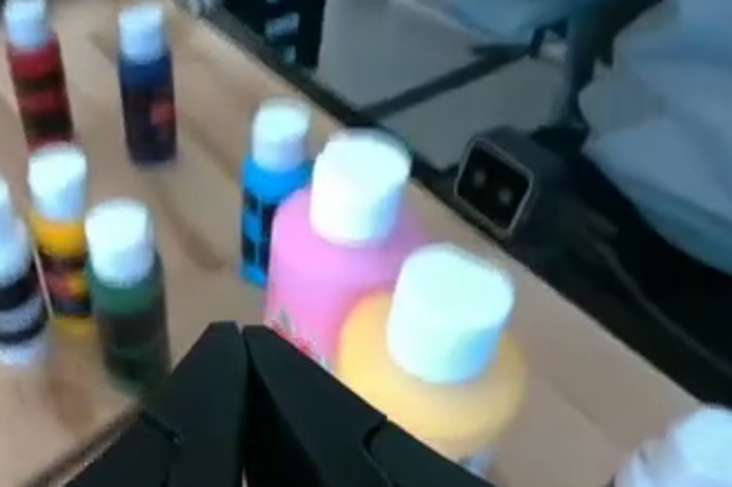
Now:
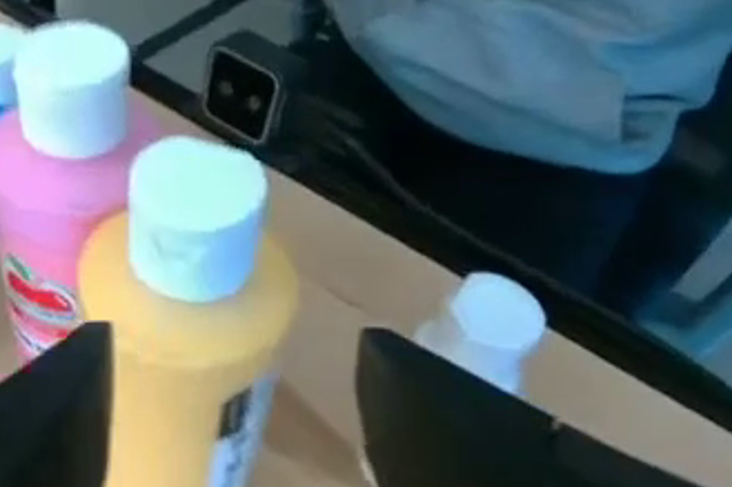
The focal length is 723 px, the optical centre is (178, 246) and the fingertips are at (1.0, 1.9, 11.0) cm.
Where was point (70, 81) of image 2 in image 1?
[361, 184]
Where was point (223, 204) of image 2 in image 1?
[476, 311]
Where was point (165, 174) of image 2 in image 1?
[431, 279]
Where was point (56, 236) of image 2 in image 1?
[324, 304]
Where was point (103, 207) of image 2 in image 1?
[366, 285]
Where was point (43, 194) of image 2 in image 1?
[320, 268]
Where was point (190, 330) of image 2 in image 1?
[426, 404]
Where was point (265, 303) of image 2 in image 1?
[495, 393]
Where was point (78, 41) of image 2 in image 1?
[371, 154]
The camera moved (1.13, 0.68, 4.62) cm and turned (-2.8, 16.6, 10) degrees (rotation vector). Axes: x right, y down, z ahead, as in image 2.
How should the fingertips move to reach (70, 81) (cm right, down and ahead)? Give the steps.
Same point in image 1: (361, 184)
Lens distortion: small
Corrected for the turn = (361, 184) rotated by (2.8, -16.6, -10) degrees = (133, 138)
Parallax in x = 133 − 70 = 63 px
Pixels from centre = 133 − 178 = -45 px
Depth = (focal length × move right − pixels from centre × move ahead) ÷ parallax = (723 × 1.13 − (-45) × 4.62) ÷ 63 = (816.99 − (-207.9)) ÷ 63 = 1024.89 ÷ 63 = 16.3 cm
Right of the camera = (x − centre x) × depth ÷ focal length = (70 − 178) × 16.3 ÷ 723 = -2.4 cm
Down from the camera = (y − centre y) × depth ÷ focal length = (81 − 246) × 16.3 ÷ 723 = -3.7 cm
Offset = (right, down, depth) − fingertips = (-2.4, -3.7, 16.3) − (1.0, 1.9, 11.0) = (-3.4, -5.6, 5.3) cm
Would the fingertips close on that exact spot? no
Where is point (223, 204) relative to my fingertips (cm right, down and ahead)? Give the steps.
Same point in image 1: (476, 311)
Lens distortion: small
Corrected for the turn = (476, 311) rotated by (2.8, -16.6, -10) degrees = (255, 241)
Parallax in y = 241 − 204 = 37 px
Pixels from centre = 241 − 246 = -5 px
Depth = (focal length × move down − pixels from centre × move ahead) ÷ parallax = (723 × 0.68 − (-5) × 4.62) ÷ 37 = (491.64 − (-23.1)) ÷ 37 = 514.74 ÷ 37 = 13.9 cm
Right of the camera = (x − centre x) × depth ÷ focal length = (223 − 178) × 13.9 ÷ 723 = 0.9 cm
Down from the camera = (y − centre y) × depth ÷ focal length = (204 − 246) × 13.9 ÷ 723 = -0.8 cm
Offset = (right, down, depth) − fingertips = (0.9, -0.8, 13.9) − (1.0, 1.9, 11.0) = (-0.1, -2.7, 2.9) cm
Would the fingertips close on that exact spot? no
